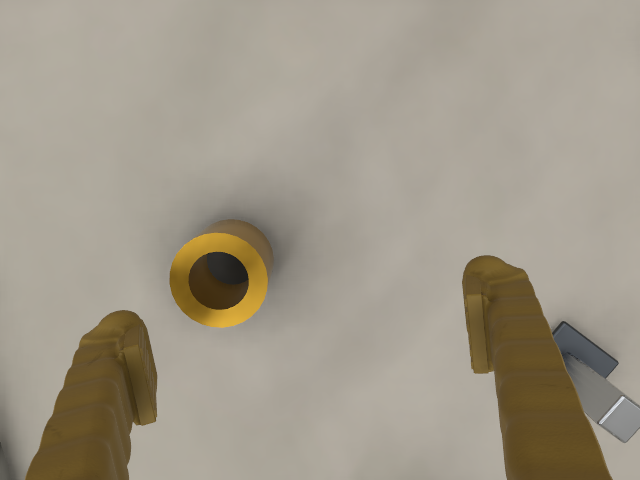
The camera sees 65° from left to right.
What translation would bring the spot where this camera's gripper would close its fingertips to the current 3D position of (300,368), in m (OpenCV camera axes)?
(-0.007, 0.046, 0.098)

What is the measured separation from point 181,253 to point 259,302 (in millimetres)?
48

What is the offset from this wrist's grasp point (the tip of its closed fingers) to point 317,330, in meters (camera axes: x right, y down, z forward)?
(0.004, 0.020, 0.094)

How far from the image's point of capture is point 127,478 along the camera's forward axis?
0.479 feet

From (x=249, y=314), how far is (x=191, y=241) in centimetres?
5.0

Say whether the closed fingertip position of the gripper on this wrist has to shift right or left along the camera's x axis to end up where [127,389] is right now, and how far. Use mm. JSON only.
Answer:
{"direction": "left", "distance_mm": 67}

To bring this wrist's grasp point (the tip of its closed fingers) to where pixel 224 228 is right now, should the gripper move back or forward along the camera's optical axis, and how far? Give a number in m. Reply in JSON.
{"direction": "forward", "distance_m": 0.044}

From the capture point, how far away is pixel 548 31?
29.4 cm

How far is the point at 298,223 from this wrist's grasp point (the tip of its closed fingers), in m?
0.095

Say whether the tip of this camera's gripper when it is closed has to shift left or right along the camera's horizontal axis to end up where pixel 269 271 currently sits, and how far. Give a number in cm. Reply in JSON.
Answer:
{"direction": "left", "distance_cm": 2.3}

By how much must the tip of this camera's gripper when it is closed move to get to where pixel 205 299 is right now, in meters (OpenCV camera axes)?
(-0.058, -0.006, 0.046)

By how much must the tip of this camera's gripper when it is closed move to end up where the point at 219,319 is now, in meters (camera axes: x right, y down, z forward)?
(-0.049, 0.004, 0.038)

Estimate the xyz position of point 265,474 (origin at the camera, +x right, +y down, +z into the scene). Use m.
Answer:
(-0.037, 0.160, 0.342)

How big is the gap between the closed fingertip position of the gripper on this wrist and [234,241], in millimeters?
63

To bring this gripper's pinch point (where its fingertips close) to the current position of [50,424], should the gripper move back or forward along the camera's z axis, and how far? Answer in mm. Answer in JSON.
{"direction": "back", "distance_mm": 91}

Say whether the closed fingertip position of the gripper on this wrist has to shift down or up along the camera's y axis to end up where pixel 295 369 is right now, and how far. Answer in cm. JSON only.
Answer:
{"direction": "down", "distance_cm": 4.6}

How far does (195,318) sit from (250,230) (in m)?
0.059

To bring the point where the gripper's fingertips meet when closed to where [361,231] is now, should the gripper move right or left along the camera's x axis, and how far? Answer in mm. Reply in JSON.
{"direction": "right", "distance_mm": 31}

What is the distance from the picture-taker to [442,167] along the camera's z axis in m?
0.307

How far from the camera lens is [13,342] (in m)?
0.320
